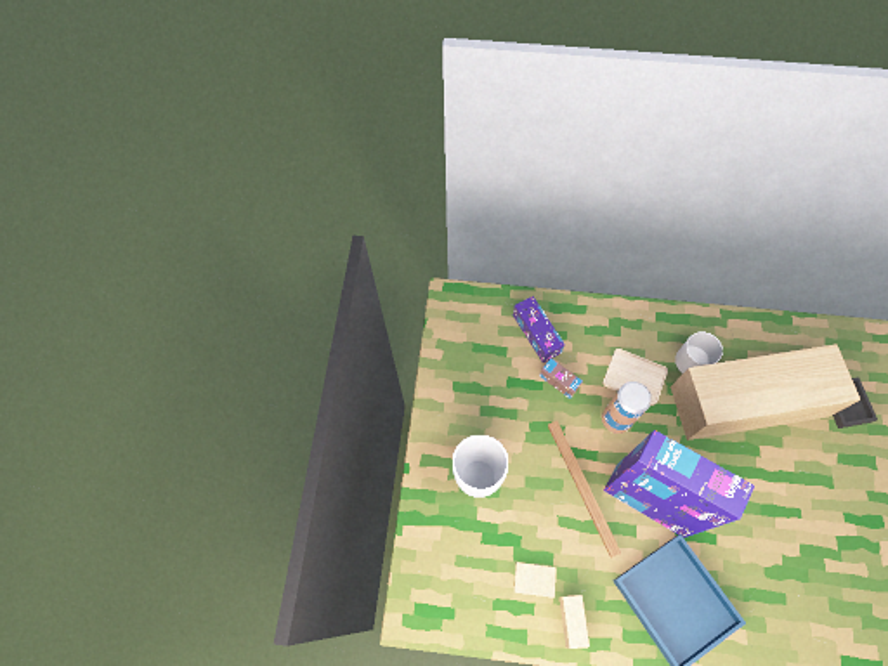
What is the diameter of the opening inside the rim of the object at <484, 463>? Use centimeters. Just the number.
8.0
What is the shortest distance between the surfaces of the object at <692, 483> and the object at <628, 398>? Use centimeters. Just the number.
5.4
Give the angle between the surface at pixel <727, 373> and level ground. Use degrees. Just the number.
0
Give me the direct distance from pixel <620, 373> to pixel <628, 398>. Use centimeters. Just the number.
16.1
